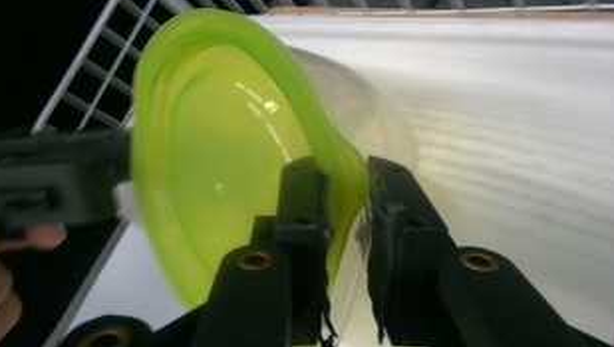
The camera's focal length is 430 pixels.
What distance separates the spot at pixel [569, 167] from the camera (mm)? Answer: 147 mm.
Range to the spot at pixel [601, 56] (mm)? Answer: 157 mm.
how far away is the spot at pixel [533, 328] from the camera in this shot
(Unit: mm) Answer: 56 mm.
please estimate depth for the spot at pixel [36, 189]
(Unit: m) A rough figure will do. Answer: 0.16 m.
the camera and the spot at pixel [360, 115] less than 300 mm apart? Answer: Yes.
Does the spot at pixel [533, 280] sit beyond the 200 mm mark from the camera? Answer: No.
